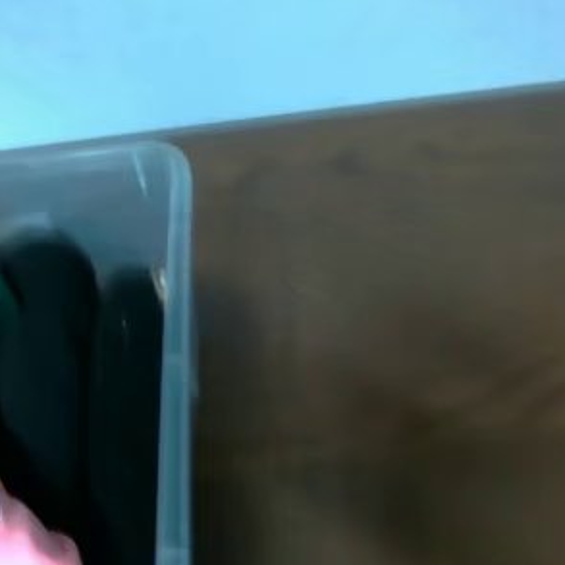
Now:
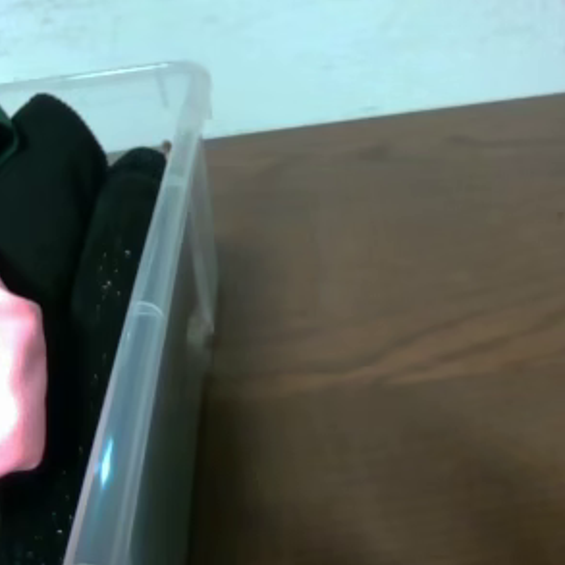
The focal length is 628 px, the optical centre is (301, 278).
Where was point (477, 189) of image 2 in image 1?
[442, 220]
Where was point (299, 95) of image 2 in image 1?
[267, 88]
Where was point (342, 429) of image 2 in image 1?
[319, 508]
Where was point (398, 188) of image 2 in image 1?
[367, 213]
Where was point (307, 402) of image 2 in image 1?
[288, 478]
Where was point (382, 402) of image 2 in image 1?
[353, 479]
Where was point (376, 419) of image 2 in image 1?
[348, 498]
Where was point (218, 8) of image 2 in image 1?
[182, 5]
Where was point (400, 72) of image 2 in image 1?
[371, 66]
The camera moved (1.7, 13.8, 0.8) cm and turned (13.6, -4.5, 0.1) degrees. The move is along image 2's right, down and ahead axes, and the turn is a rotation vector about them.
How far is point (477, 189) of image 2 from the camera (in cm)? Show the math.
Same point in image 1: (442, 220)
Lens distortion: small
Corrected for the turn = (442, 220) rotated by (-13.6, 4.5, -0.1) degrees = (496, 370)
Shift in y = 370 - 189 = 181 px
Pixels from centre = 370 - 278 = 92 px
Depth = (focal length * move down - pixels from centre * move ahead) / shift = (628 * 13.8 - 92 * 0.8) / 181 = (8666.4 - 73.6) / 181 = 8592.8 / 181 = 47.5 cm
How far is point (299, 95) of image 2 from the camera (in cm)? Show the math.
Same point in image 1: (267, 88)
Lens distortion: small
Corrected for the turn = (267, 88) rotated by (-13.6, 4.5, -0.1) degrees = (317, 243)
Shift in y = 243 - 95 = 148 px
Pixels from centre = 243 - 278 = -35 px
Depth = (focal length * move down - pixels from centre * move ahead) / shift = (628 * 13.8 - (-35) * 0.8) / 148 = (8666.4 - (-28)) / 148 = 8694.4 / 148 = 58.7 cm
